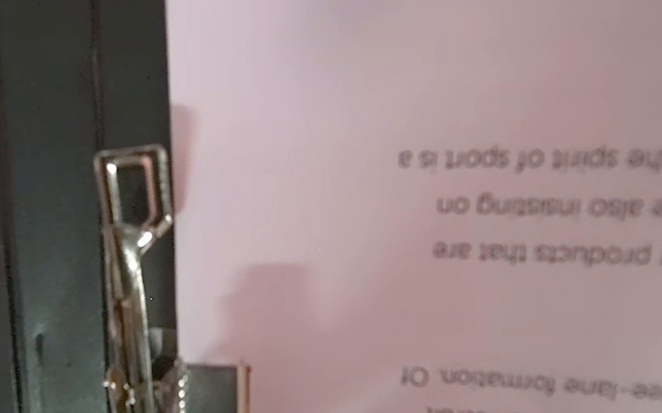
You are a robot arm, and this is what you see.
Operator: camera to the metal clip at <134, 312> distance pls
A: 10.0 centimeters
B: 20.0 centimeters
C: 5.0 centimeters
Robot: A
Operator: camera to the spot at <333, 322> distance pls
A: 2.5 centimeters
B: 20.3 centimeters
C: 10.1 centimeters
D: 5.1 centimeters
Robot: C
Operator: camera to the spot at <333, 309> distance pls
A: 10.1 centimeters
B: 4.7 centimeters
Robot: A
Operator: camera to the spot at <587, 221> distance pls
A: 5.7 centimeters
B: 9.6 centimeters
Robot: B
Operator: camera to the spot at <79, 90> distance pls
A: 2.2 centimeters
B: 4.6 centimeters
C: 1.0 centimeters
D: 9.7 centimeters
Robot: D
